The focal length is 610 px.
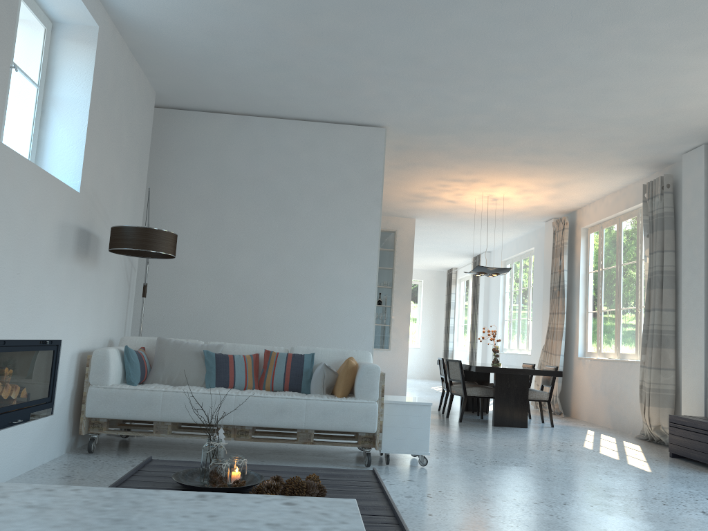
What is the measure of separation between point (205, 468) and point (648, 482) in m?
3.53

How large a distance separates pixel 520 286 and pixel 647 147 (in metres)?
5.95

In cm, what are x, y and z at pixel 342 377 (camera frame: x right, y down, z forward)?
(-9, 81, 475)

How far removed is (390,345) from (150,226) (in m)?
5.64

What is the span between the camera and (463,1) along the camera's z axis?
4117 millimetres

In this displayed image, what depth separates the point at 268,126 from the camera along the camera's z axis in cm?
644

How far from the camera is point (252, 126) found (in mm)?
6423

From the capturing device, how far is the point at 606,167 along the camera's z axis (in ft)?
24.5

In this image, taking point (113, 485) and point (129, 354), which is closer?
point (113, 485)

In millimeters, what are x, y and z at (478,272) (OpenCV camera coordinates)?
(1816, -7, 8919)

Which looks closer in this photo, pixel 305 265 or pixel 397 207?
pixel 305 265

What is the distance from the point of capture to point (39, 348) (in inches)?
152

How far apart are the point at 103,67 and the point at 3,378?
2406 millimetres

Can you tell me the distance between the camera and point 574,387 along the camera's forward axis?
9.35m

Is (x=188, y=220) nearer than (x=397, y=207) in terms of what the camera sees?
Yes

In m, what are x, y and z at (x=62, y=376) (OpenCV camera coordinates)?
(-2.00, 0.71, 4.21)

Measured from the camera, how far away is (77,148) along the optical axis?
4.31 meters

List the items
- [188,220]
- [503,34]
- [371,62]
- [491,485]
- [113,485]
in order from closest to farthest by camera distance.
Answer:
[113,485] < [491,485] < [503,34] < [371,62] < [188,220]

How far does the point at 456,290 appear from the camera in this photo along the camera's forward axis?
1736cm

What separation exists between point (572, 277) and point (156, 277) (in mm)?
6500

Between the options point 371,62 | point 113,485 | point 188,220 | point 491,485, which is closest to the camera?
point 113,485

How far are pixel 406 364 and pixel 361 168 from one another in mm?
5226

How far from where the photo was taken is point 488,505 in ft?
12.0
